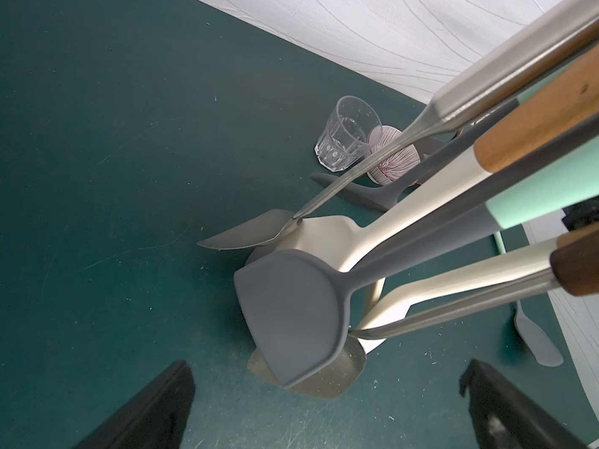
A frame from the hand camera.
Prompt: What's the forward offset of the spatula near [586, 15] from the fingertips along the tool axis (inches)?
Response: The approach depth from the fingertips to the spatula near [586, 15] is about 1.9in.

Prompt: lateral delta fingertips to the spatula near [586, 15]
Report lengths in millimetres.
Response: For the fingers to line up with the spatula near [586, 15], the hand should shift 85mm to the right.

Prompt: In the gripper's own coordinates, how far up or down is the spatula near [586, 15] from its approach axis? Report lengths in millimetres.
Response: In the gripper frame, the vertical correction needed to align with the spatula near [586, 15] is 101mm up.

